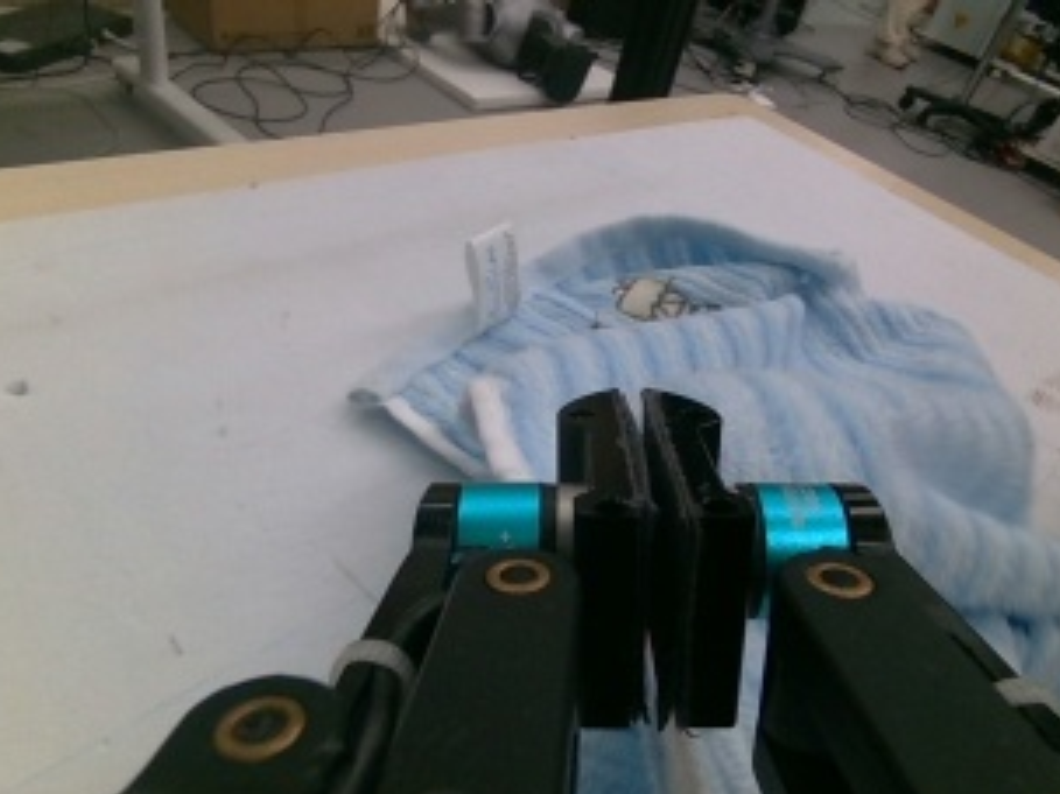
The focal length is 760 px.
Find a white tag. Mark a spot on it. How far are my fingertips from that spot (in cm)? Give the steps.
Where the fingertips would meet: at (621, 470), depth ≈ 11.4 cm
White tag: at (491, 257), depth ≈ 26.3 cm
Forward = object depth - fingertip depth = 26.3 - 11.4 = 14.9 cm
Right of the fingertips ≈ -3.2 cm
Down from the fingertips ≈ -6.4 cm
Distance = √(forward² + right² + down²) = √(14.9² + (-3.2)² + (-6.4)²) = 16.5 cm
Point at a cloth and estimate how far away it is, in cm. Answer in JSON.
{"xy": [610, 337], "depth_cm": 26.0}
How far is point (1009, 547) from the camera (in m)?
0.198
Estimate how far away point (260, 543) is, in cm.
19.9
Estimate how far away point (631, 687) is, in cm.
8.1
